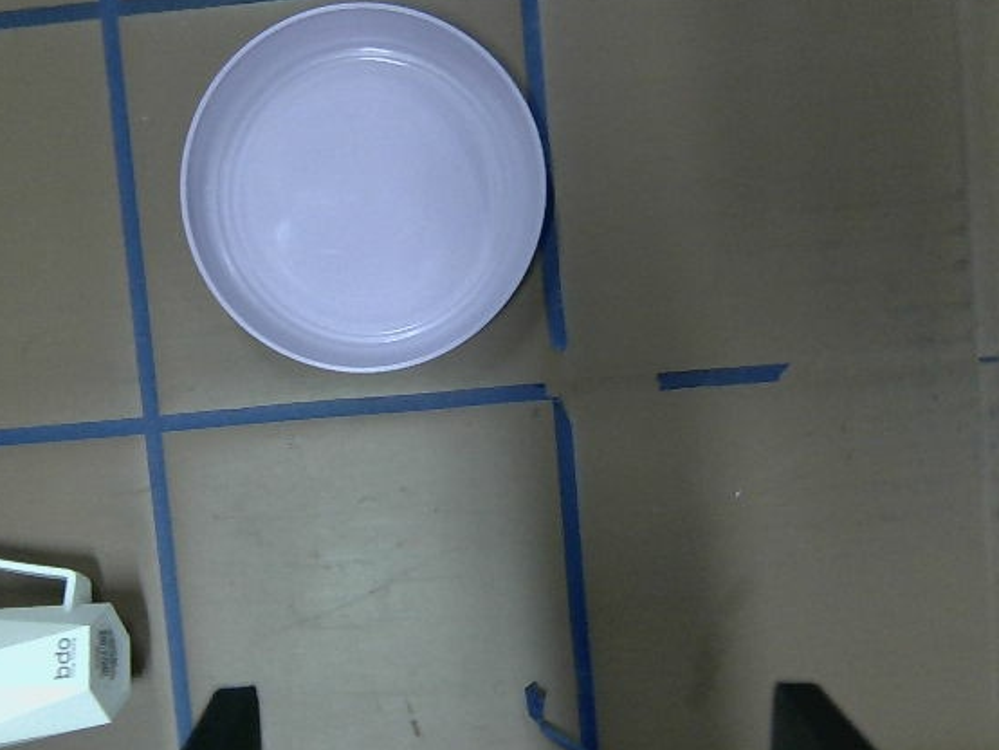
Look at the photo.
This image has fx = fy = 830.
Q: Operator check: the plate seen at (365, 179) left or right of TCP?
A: left
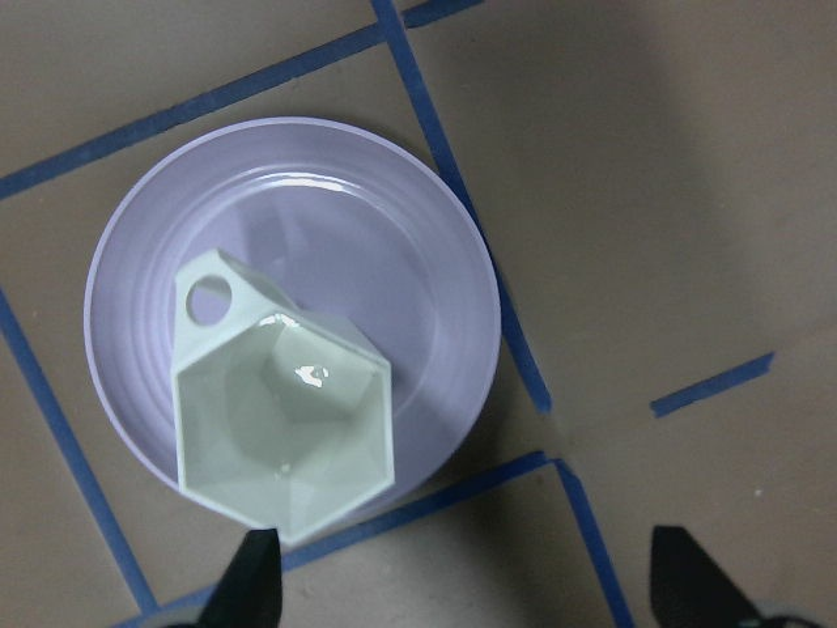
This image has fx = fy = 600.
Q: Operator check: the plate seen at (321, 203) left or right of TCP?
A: left
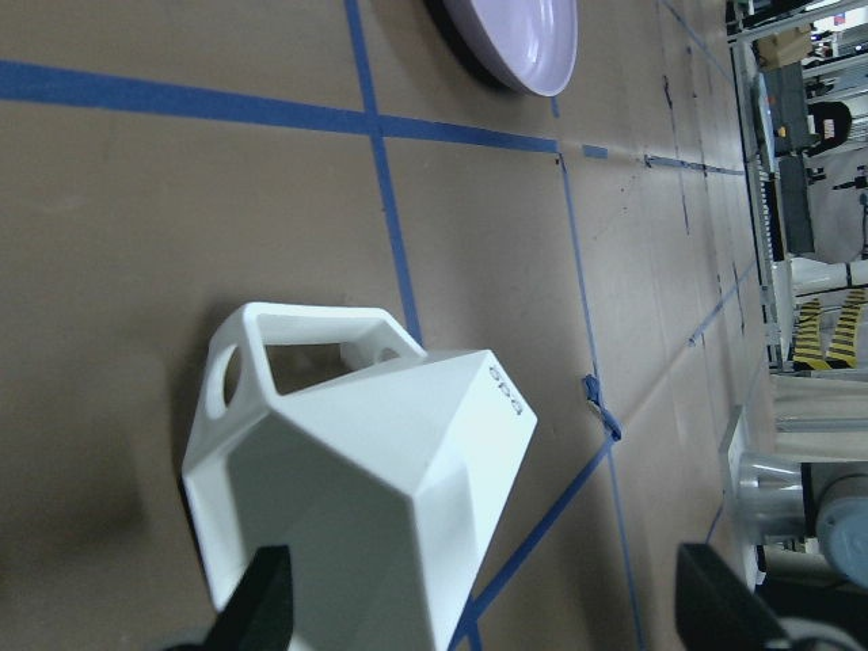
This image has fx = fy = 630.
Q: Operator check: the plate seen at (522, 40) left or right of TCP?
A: right
